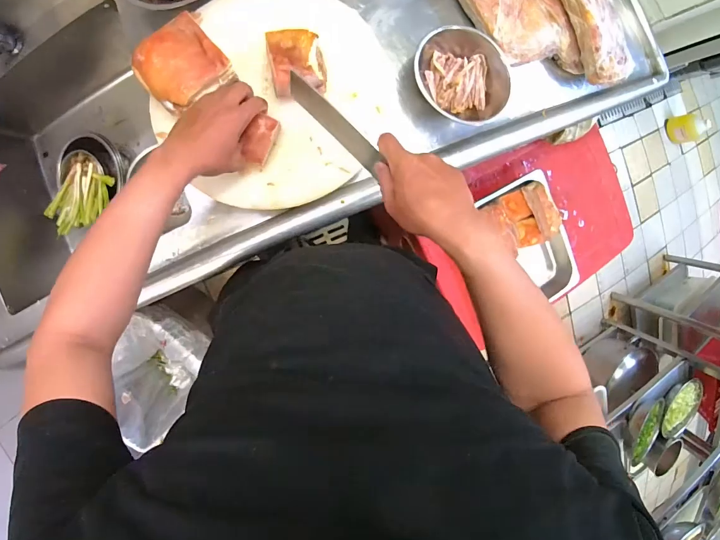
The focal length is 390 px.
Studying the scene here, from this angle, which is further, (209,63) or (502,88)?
(502,88)

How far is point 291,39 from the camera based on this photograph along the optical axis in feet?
1.493

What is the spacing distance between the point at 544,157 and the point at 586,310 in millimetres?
1046

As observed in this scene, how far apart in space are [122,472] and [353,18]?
0.612 metres

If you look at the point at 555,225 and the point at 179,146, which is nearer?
the point at 179,146

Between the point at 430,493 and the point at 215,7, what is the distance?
2.101 feet

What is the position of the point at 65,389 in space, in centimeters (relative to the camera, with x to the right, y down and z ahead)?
(-21.9, 9.4, 22.3)

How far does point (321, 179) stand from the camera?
55.3 cm

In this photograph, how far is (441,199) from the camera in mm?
389

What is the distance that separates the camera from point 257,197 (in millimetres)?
548

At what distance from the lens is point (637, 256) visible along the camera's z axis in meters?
1.647

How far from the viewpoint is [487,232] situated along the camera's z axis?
1.251 ft

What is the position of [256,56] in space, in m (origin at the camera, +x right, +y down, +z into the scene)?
(-0.145, -0.315, 0.498)

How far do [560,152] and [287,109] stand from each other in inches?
31.16

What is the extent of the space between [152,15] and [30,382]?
2.180 ft

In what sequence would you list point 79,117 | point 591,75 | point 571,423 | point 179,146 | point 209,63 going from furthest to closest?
1. point 79,117
2. point 591,75
3. point 209,63
4. point 179,146
5. point 571,423

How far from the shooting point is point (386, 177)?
43.6cm

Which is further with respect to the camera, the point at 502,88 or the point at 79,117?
the point at 79,117

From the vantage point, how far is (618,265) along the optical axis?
5.478 ft

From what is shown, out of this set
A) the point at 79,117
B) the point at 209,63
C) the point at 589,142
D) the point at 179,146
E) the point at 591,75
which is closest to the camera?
the point at 179,146

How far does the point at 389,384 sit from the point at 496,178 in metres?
0.810

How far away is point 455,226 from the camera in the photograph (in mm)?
383

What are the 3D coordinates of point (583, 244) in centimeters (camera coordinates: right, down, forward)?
(63.5, -6.7, 96.9)
